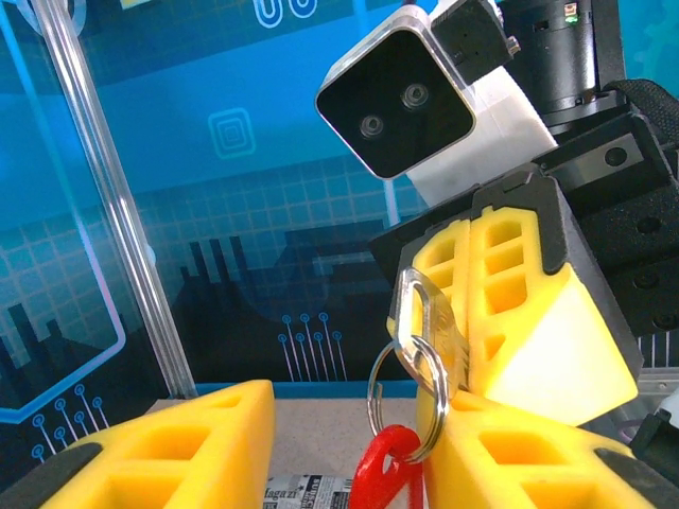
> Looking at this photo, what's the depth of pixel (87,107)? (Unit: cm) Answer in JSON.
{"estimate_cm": 70}
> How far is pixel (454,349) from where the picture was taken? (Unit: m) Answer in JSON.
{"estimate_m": 0.09}
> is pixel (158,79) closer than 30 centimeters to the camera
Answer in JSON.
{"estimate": false}
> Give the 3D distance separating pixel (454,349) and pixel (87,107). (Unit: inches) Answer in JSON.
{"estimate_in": 32}
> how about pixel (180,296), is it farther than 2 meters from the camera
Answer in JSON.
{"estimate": false}
